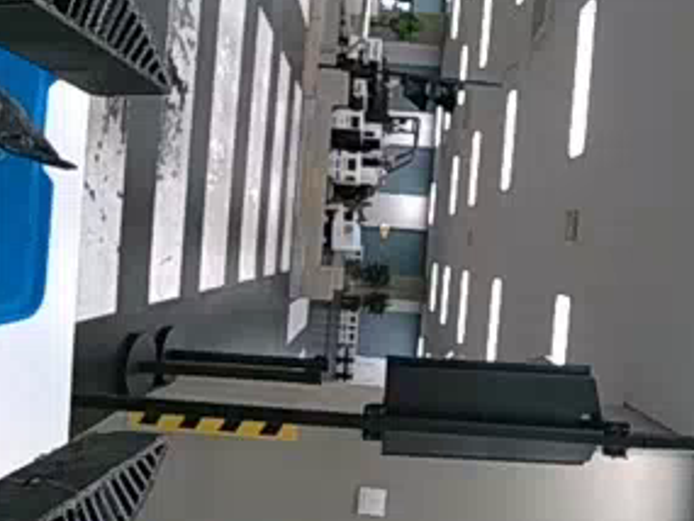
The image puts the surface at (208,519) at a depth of 240 cm.
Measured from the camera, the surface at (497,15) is 725 cm away.
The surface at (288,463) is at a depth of 237 cm.
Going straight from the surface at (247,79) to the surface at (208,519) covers 296 cm.
